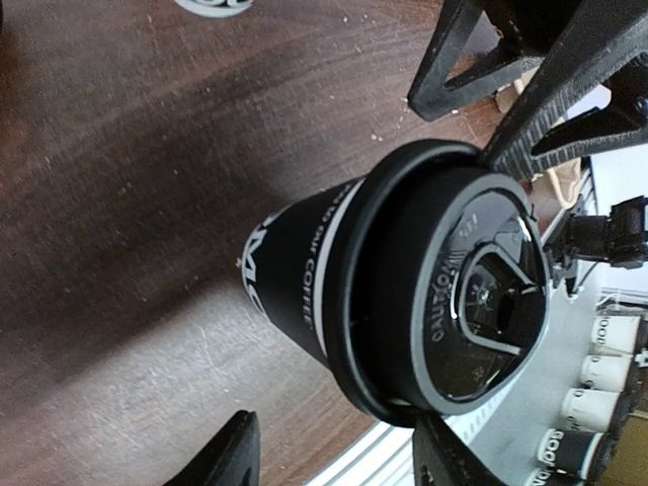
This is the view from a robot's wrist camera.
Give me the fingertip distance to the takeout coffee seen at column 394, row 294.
49 millimeters from the fingertips.
